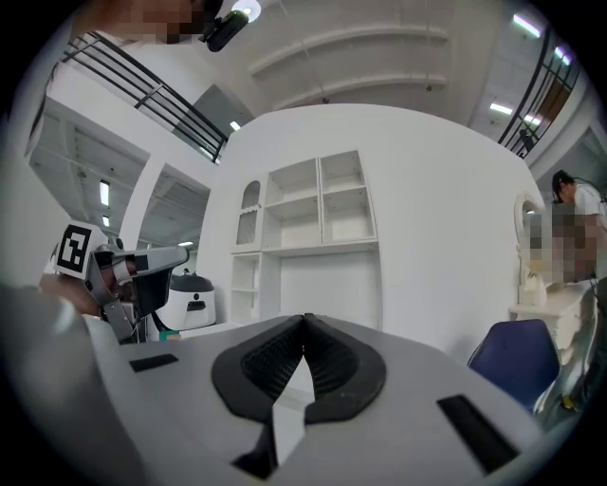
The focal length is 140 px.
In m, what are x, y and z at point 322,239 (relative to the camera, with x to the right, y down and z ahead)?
(0.101, -0.020, 0.756)

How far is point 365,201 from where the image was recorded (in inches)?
33.78

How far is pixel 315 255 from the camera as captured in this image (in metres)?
1.005

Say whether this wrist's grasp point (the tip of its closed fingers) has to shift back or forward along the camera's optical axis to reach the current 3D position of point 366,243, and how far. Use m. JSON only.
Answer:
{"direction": "forward", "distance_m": 0.577}

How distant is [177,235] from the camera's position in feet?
14.389

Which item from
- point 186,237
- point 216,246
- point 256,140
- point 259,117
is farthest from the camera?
point 186,237

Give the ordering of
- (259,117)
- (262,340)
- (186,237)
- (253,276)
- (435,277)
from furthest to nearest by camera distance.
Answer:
(186,237) → (259,117) → (253,276) → (435,277) → (262,340)

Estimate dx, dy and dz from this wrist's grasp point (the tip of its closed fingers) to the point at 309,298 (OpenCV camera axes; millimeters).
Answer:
(45, 326, 838)

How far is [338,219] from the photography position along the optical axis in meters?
0.982

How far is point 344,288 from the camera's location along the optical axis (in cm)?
87.5

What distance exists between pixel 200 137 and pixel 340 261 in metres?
2.890

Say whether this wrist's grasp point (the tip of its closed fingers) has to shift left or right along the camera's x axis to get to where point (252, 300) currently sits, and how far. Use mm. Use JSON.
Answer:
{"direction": "left", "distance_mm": 417}

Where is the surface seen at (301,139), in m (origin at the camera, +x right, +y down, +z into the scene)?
(-0.031, -1.105, 1.317)

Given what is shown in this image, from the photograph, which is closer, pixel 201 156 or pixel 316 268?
pixel 316 268

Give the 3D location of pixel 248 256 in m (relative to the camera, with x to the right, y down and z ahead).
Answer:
(-0.391, 0.095, 0.973)

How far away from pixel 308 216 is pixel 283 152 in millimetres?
851

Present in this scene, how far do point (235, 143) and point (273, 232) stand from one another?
2.009m

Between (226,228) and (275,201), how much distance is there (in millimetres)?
713

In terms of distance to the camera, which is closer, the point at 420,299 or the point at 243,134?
the point at 420,299

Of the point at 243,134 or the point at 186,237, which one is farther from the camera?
the point at 186,237

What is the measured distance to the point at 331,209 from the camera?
976 mm

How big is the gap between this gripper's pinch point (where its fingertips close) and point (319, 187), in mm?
835

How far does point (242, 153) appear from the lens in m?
1.723

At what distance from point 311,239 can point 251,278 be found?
0.592m

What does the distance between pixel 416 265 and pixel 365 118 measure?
1.439 metres

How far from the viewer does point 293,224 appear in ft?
3.675

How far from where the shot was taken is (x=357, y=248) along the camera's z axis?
0.789 meters
